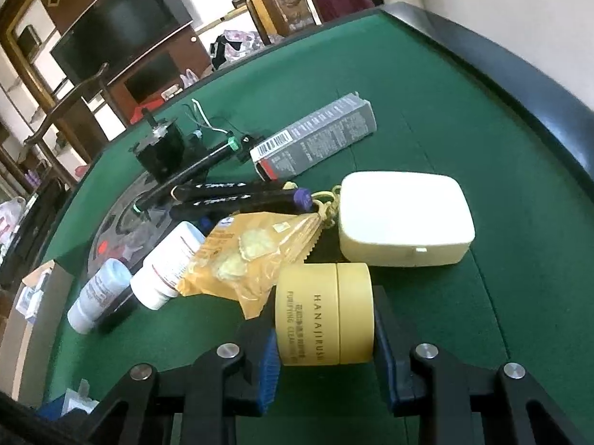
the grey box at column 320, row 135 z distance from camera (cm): 20.7
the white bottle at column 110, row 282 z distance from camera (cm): 19.5
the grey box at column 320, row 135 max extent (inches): 3.7
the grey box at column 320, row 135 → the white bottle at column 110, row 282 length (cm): 20.8
